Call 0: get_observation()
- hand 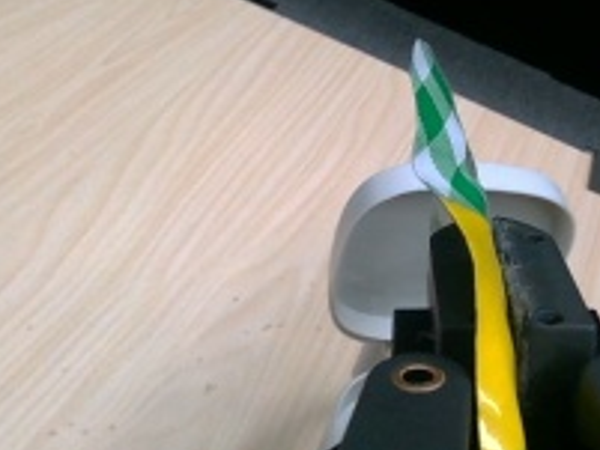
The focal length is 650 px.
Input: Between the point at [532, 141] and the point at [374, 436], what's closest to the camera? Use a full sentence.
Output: Of the point at [532, 141] and the point at [374, 436], nearest the camera position is the point at [374, 436].
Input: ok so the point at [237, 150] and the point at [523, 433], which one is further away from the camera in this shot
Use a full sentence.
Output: In this photo, of the point at [237, 150] and the point at [523, 433], the more distant one is the point at [237, 150].
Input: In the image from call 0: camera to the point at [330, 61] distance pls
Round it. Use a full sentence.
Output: Measured from the camera, the point at [330, 61] is 50 centimetres away.
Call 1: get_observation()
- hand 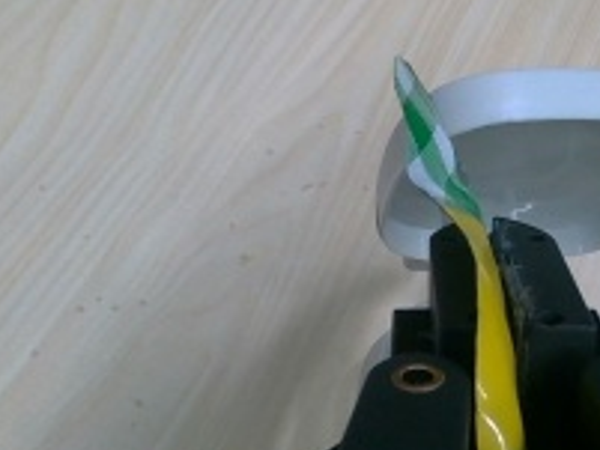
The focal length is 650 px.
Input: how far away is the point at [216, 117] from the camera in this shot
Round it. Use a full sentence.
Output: Looking through the camera, the point at [216, 117] is about 32 centimetres away.
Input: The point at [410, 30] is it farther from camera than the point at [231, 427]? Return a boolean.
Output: True
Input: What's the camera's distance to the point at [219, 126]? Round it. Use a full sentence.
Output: The distance from the camera to the point at [219, 126] is 31 centimetres.
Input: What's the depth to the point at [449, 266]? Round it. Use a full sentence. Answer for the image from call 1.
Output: From where the picture was taken, the point at [449, 266] is about 9 centimetres away.
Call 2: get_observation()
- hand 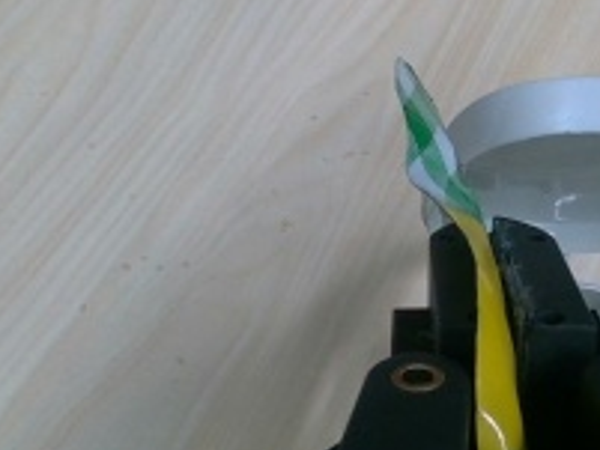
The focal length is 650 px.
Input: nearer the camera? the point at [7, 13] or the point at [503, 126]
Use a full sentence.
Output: The nearer to the camera, of the point at [7, 13] and the point at [503, 126], is the point at [503, 126].
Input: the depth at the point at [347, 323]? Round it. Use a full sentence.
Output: In this image, the depth of the point at [347, 323] is roughly 28 centimetres.
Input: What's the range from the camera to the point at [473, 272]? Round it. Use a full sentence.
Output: The point at [473, 272] appears at a camera distance of 9 centimetres.
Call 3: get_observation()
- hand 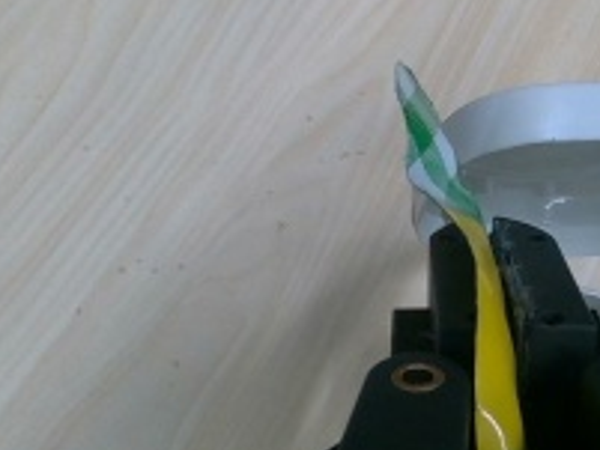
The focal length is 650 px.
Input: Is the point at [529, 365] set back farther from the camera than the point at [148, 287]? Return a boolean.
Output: False
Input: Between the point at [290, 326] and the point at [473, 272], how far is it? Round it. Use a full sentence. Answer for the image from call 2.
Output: The Euclidean distance from the point at [473, 272] to the point at [290, 326] measures 19 centimetres.
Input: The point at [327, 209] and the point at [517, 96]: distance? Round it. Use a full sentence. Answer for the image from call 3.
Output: A straight line from the point at [327, 209] to the point at [517, 96] would be 18 centimetres long.
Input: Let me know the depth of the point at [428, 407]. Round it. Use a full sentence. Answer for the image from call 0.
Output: From the lens, the point at [428, 407] is about 7 centimetres away.
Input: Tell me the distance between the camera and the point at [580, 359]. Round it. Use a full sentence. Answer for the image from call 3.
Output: Along the camera's viewing axis, the point at [580, 359] is 7 centimetres out.
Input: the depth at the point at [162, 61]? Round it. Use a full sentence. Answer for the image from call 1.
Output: Measured from the camera, the point at [162, 61] is 33 centimetres away.
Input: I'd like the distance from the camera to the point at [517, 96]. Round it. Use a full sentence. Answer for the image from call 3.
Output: Measured from the camera, the point at [517, 96] is 11 centimetres away.
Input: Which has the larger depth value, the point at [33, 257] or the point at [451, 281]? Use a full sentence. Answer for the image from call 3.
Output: For the point at [33, 257] versus the point at [451, 281], the deeper object is the point at [33, 257].
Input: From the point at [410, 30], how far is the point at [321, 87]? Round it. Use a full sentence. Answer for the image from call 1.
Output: Between the point at [410, 30] and the point at [321, 87], the distance is 6 centimetres.
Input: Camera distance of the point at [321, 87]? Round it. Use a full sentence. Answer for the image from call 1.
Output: The distance from the camera to the point at [321, 87] is 32 centimetres.
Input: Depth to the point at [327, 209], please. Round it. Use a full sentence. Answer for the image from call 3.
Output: The point at [327, 209] appears at a camera distance of 29 centimetres.
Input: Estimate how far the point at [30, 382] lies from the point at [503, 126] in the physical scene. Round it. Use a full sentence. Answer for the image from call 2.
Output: Going straight from the point at [503, 126] to the point at [30, 382] covers 23 centimetres.
